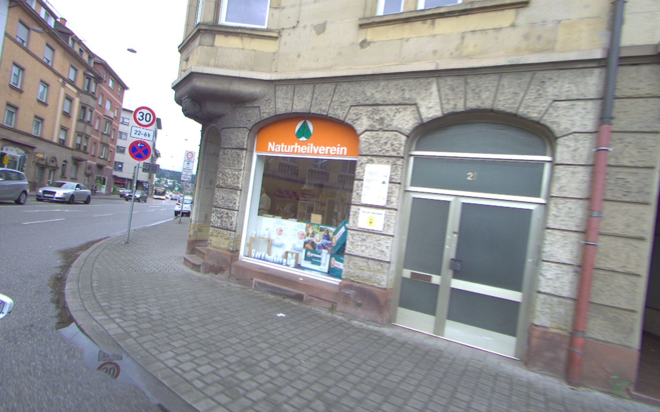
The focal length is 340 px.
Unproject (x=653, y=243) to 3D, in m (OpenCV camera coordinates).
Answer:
(3.57, 0.30, 3.77)

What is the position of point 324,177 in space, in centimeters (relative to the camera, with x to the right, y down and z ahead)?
(-31, -165, 1546)

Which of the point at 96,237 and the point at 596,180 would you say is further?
the point at 96,237

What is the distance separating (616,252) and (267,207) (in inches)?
326

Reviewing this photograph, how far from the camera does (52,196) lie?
21376mm

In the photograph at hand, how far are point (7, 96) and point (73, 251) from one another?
28876mm

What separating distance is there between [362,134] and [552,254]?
3.03 meters

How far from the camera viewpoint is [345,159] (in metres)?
5.81

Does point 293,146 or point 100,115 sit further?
point 100,115

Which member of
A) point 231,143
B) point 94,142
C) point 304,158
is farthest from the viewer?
point 94,142

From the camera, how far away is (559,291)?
4089 millimetres

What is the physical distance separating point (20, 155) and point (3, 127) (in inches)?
97.5

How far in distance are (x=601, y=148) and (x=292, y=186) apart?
1837 centimetres

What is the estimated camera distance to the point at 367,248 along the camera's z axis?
5.23m

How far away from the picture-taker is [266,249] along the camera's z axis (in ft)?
23.4

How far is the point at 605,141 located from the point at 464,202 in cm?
172

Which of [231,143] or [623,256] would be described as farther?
[231,143]

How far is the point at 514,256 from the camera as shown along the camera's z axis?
4578 mm

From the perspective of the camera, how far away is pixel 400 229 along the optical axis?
5303 millimetres

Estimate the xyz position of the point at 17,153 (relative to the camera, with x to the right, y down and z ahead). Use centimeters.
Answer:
(-2727, -518, 2941)

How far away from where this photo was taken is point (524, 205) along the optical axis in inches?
181

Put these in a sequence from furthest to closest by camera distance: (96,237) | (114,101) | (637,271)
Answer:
(114,101) > (96,237) > (637,271)

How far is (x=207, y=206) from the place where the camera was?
8.05 meters
